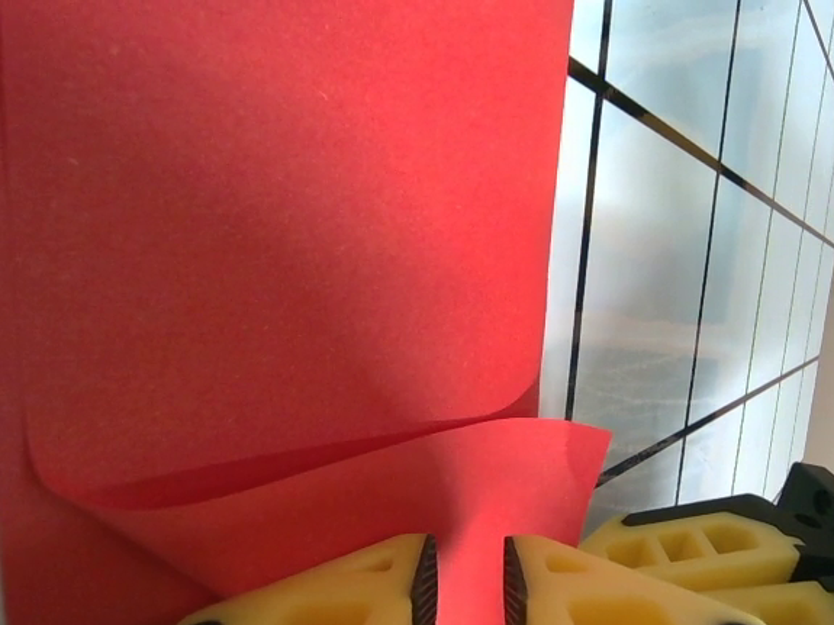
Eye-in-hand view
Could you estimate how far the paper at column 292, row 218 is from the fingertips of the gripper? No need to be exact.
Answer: Estimated at 6 centimeters.
